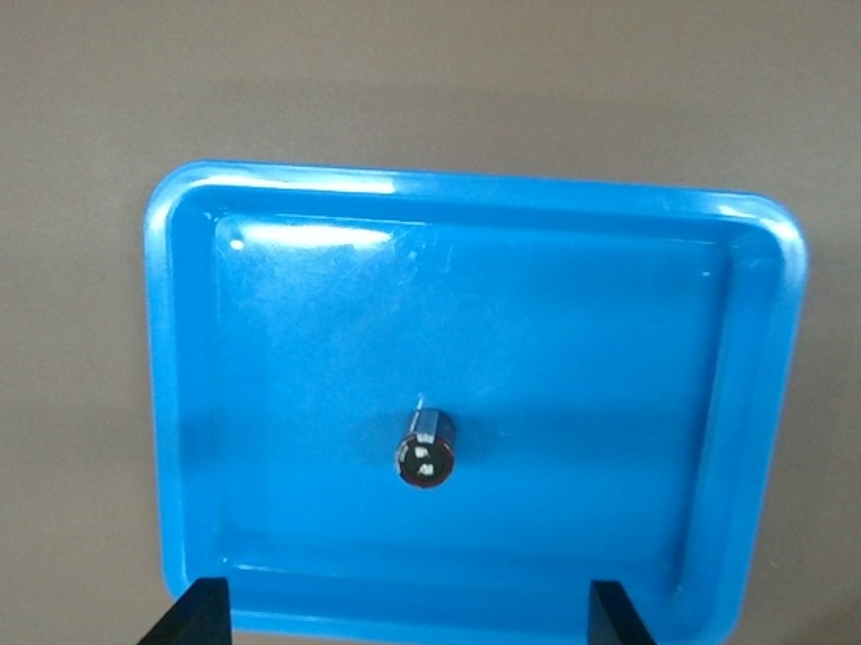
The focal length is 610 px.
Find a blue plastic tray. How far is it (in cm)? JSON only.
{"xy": [597, 331], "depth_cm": 34.2}
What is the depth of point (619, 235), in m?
0.329
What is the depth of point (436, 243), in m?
0.333
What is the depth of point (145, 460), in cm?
36.8
